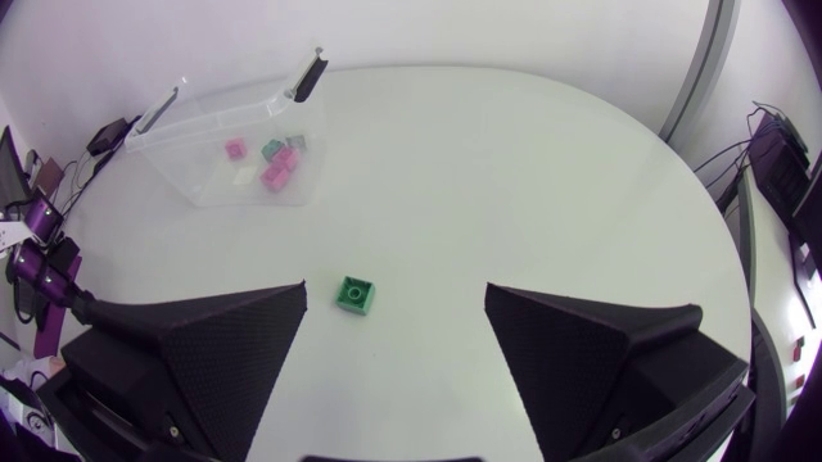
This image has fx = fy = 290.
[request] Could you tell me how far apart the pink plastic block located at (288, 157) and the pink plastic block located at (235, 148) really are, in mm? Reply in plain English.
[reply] Close to 66mm.
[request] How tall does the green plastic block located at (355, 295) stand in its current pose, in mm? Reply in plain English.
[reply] I'd say 22mm.
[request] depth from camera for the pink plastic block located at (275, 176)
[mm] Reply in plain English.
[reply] Around 350mm.
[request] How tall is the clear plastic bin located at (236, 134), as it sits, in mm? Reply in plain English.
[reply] It stands 179mm high.
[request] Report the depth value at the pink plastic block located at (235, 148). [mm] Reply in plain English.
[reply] Around 296mm.
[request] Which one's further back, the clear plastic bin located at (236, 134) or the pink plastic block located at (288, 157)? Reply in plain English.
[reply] The pink plastic block is further away.
